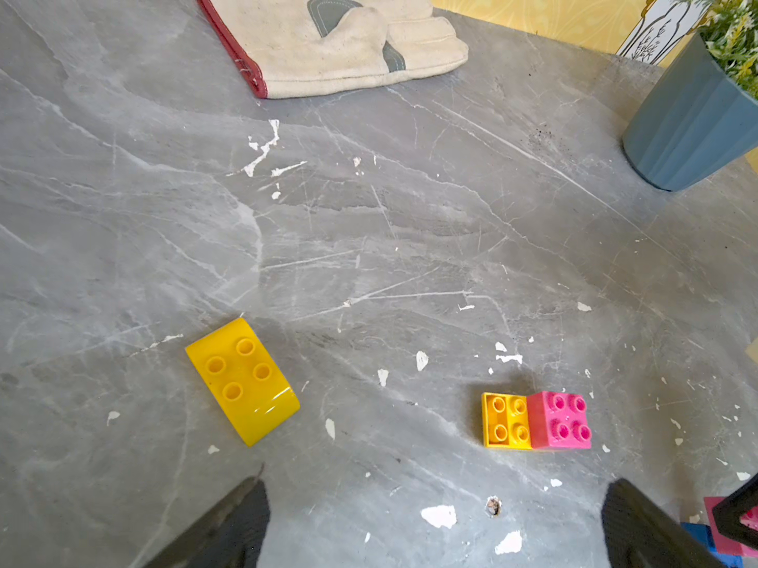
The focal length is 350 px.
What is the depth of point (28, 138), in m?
0.215
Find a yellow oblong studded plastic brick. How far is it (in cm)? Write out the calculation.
Position in the image: (246, 381)
Endpoints: (213, 332), (275, 427)
Size in pixels = √((275 − 213)² + (427 − 332)²) = 113 px
Actual size ≈ 6.0 cm
Depth = focal length × actual size ÷ size in pixels = 350 × 6.0 ÷ 113 = 18.6 cm
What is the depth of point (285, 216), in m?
0.254
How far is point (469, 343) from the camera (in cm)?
26.3
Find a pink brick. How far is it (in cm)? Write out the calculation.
Position in the image: (557, 411)
Endpoints: (529, 420), (587, 419)
Size in pixels = √((587 − 529)² + (420 − 419)²) = 58 px
Actual size ≈ 3.7 cm
Depth = focal length × actual size ÷ size in pixels = 350 × 3.7 ÷ 58 = 22.3 cm
